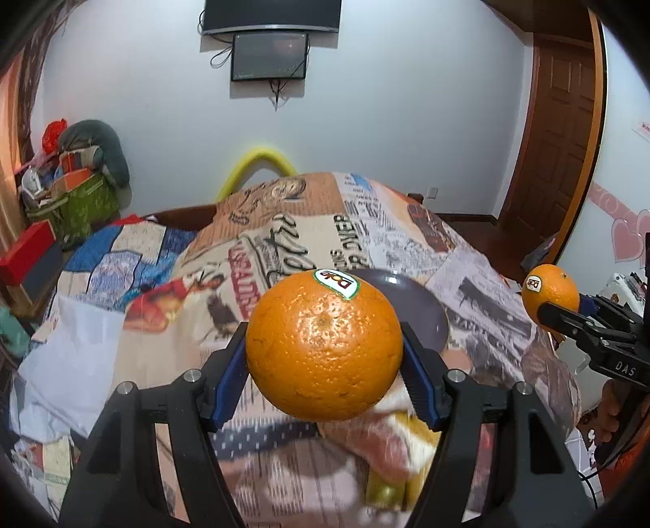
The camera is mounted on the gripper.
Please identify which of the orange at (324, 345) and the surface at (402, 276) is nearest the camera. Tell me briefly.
I'd say the orange at (324, 345).

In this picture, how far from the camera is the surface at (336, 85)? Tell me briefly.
The depth is 117 centimetres.

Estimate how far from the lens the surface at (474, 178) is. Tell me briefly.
Close to 177 centimetres.

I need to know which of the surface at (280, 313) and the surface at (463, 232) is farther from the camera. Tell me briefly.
The surface at (463, 232) is more distant.

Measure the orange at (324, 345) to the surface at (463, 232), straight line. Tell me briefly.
I get 214 centimetres.

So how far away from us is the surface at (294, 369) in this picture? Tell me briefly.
7 centimetres from the camera.

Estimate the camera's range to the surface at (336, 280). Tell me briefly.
Maybe 10 centimetres.

